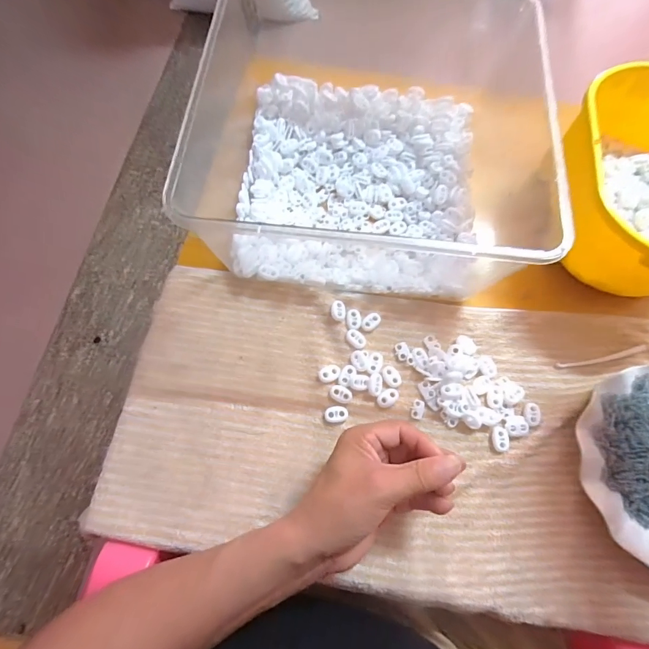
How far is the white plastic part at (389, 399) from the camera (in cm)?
37.3
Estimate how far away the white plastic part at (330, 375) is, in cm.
37.7
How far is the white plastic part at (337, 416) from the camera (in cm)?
36.7
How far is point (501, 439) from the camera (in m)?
0.361
